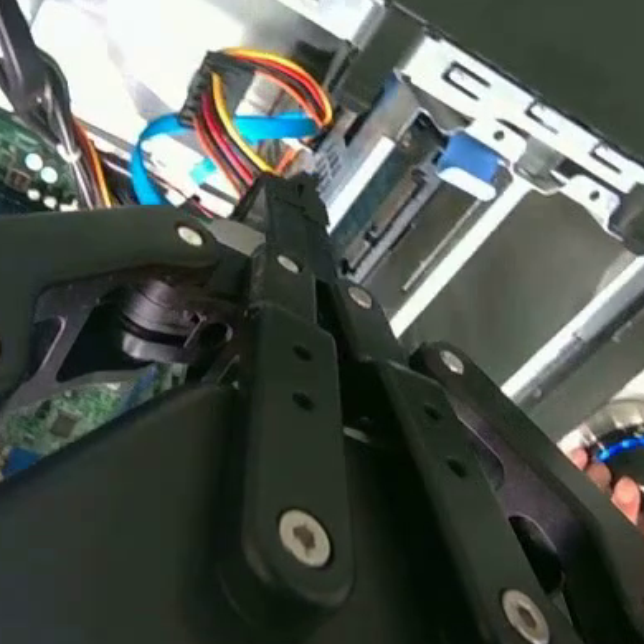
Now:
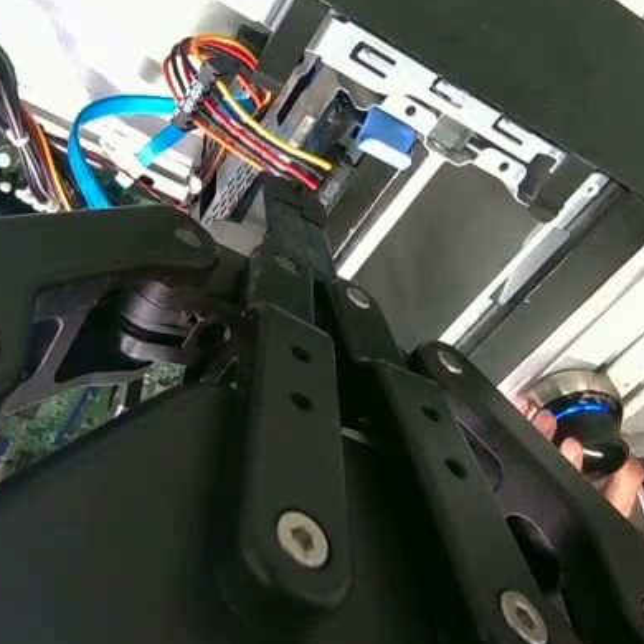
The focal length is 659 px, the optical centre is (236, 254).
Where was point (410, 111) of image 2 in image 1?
[498, 136]
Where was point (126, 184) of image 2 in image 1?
[177, 202]
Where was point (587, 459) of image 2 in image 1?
out of view
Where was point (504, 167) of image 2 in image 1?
[595, 196]
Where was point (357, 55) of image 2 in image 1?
[449, 75]
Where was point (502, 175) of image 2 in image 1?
[592, 205]
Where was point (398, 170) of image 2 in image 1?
[479, 199]
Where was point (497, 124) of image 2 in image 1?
[595, 151]
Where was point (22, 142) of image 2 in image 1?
[73, 158]
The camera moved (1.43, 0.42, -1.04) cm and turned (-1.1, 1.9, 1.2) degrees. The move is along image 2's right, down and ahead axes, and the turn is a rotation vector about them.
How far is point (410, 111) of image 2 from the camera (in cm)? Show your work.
Match in image 1: (498, 136)
Lens distortion: small
Corrected for the turn = (498, 136) rotated by (1.1, -1.9, -1.2) degrees = (471, 119)
Shift in x = 471 − 410 = 61 px
Pixels from centre = 471 − 236 = 235 px
Depth = (focal length × move right − pixels from centre × move ahead) / shift = (659 × 1.43 − 235 × (-1.04)) / 61 = (942.37 − (-244.4)) / 61 = 1186.77 / 61 = 19.5 cm
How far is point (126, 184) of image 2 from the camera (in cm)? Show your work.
Match in image 1: (177, 202)
Lens distortion: small
Corrected for the turn = (177, 202) rotated by (1.1, -1.9, -1.2) degrees = (154, 191)
Shift in x = 154 − 126 = 28 px
Pixels from centre = 154 − 236 = -82 px
Depth = (focal length × move right − pixels from centre × move ahead) / shift = (659 × 1.43 − (-82) × (-1.04)) / 28 = (942.37 − 85.28) / 28 = 857.09 / 28 = 30.6 cm
